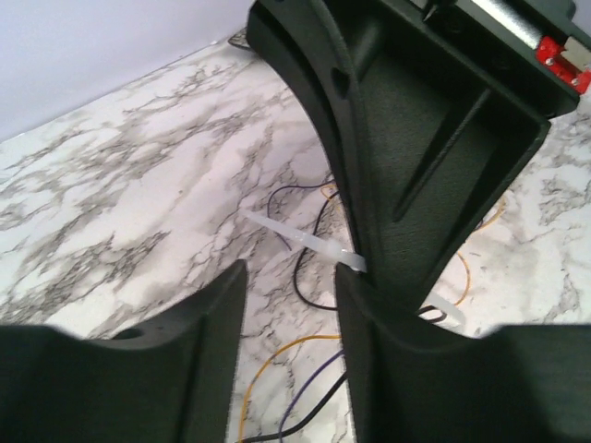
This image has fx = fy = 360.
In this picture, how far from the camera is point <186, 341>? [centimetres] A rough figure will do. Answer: Maybe 7 cm.
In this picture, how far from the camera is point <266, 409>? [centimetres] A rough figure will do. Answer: Maybe 24 cm.
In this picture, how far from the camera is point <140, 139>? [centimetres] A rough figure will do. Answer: Maybe 46 cm.
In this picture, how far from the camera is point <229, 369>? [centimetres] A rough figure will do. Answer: Maybe 12 cm.
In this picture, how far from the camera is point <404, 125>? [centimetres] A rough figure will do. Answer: Maybe 12 cm.
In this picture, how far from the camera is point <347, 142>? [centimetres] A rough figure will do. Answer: Maybe 12 cm.
